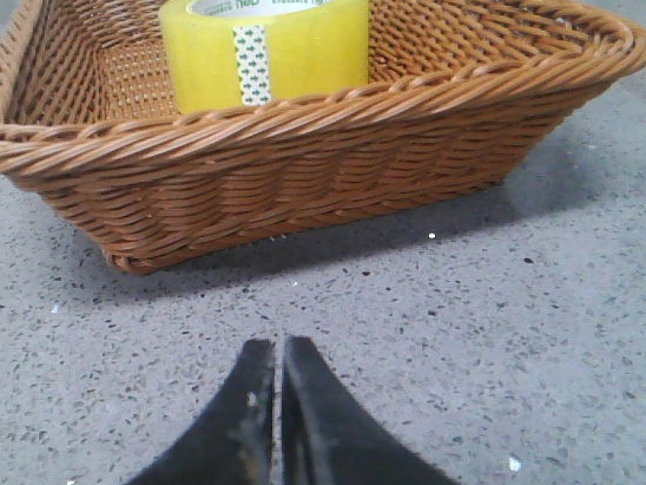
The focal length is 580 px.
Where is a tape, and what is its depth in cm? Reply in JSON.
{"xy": [244, 45], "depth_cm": 25.4}
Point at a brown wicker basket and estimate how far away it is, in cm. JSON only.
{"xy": [480, 66], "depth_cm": 18.6}
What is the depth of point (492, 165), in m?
0.231
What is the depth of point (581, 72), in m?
0.186
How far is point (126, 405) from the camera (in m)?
0.170
